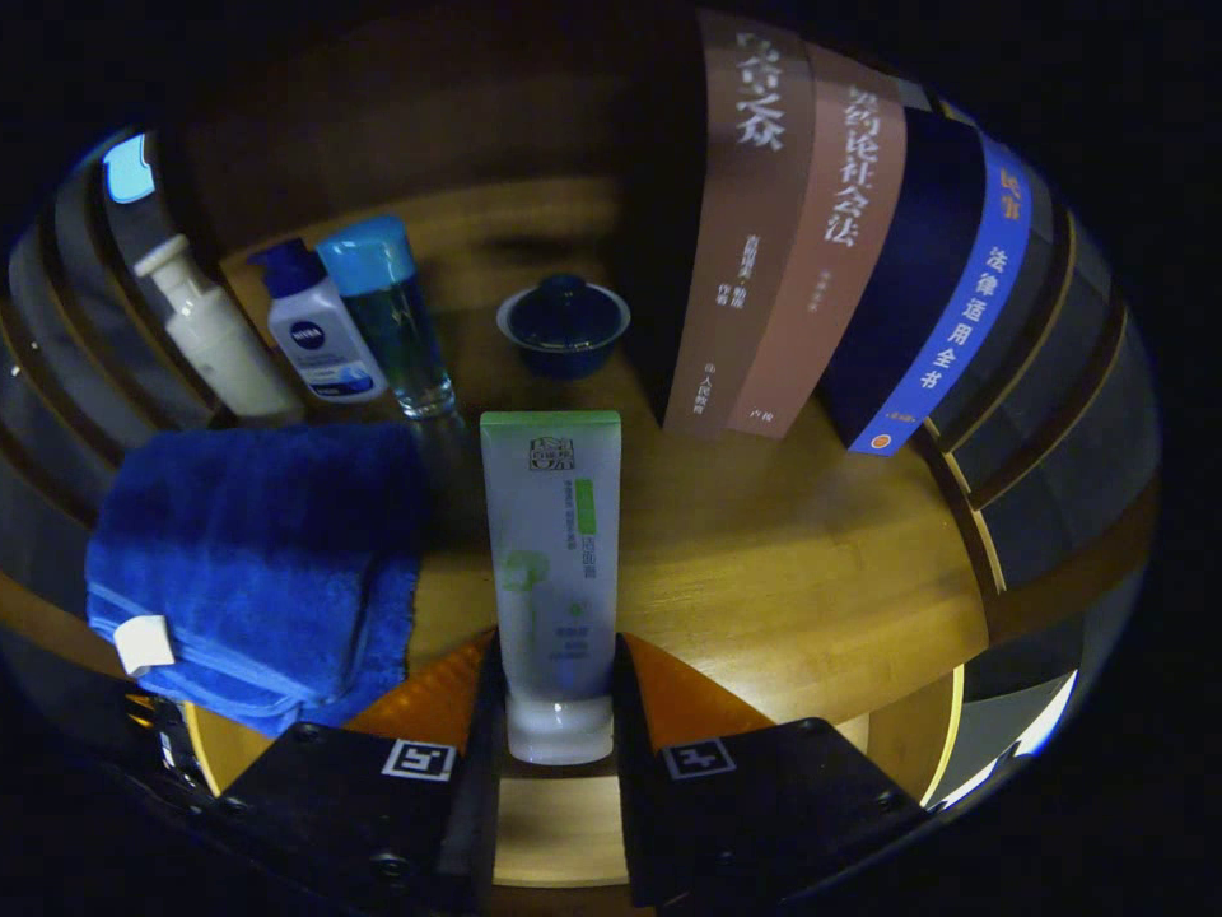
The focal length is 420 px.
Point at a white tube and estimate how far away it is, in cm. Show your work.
Position in the image: (549, 447)
Endpoints: (497, 587), (615, 587)
Size in the image = 615 − 497 = 118 px
Real size ≈ 3.3 cm
Distance = focal length × real size ÷ size in the image = 420 × 3.3 ÷ 118 = 11.7 cm
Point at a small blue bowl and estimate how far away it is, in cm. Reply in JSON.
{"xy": [567, 316], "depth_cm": 21.1}
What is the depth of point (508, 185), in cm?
21.3
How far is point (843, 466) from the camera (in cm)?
20.8
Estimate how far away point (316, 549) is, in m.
0.134
